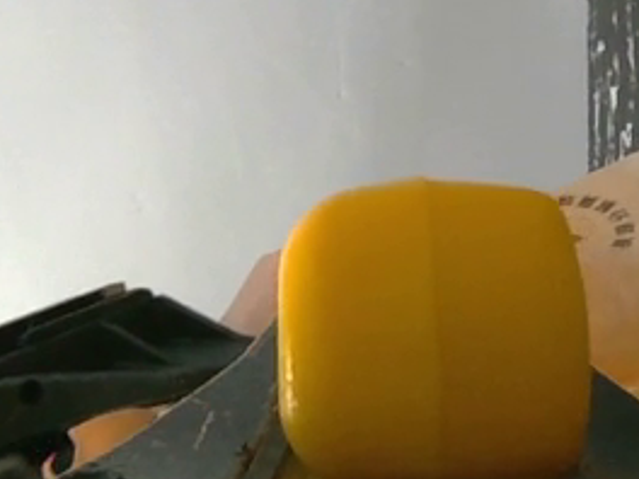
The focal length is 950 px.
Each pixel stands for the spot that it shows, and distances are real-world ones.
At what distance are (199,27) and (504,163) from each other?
302 mm

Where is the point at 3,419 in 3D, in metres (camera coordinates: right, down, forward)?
(-0.099, 0.057, 0.318)

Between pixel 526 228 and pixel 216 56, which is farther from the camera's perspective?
pixel 216 56

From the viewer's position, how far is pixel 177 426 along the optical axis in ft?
0.302

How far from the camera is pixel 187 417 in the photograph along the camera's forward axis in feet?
0.308

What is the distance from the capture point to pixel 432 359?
77mm

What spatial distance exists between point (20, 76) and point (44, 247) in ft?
0.535

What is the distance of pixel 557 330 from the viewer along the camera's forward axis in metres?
0.079

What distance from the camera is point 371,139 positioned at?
0.869m

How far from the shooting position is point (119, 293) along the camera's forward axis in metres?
0.368

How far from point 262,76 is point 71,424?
1.845 feet

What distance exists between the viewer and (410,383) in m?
0.077

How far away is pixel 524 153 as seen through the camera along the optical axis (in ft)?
2.857

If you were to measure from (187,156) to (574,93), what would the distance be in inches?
14.12

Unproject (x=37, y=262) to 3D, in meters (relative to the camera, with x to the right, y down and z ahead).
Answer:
(-0.260, 0.020, 0.923)

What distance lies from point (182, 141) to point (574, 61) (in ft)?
1.190

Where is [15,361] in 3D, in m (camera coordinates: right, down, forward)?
(-0.100, 0.040, 0.332)

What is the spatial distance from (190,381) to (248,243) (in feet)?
1.963

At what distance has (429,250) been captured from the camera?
79 millimetres
